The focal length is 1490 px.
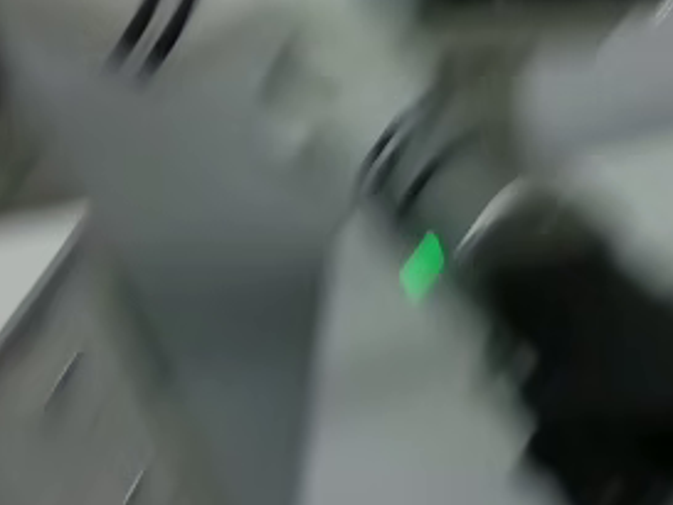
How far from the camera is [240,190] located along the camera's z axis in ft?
2.87

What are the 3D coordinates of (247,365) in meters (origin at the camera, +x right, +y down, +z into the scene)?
(-0.055, 0.071, 0.932)

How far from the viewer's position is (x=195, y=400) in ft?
3.10

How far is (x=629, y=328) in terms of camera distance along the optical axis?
0.43 meters

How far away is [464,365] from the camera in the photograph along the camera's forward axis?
27.01 inches

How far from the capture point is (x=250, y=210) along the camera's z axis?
34.69 inches

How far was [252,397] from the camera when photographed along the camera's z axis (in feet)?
3.10

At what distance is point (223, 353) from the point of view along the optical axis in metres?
0.93

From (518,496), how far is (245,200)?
0.34 meters

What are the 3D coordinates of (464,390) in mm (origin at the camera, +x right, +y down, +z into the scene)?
(57, 62, 666)

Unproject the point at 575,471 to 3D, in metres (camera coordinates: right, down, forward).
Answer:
(0.068, 0.062, 0.420)

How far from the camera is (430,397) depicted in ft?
2.19

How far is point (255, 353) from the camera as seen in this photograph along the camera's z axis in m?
0.93
